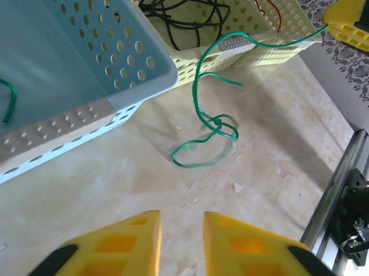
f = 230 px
As the gripper's camera sees it, which way, up or down, to aim at the yellow basket at (193,57)? Reply in plain English.

Needs to go up.

i need the depth for the yellow basket at (193,57)
Reply in plain English.

0.180 m.

right of the claw: the blue basket at (132,74)?

No.

By how much, and which way, is the yellow basket at (193,57) off to the side of the gripper? Reply in plain English.

It's 0.008 m to the right.

After going 0.08 m forward, am I still short of the blue basket at (132,74)?

Yes.

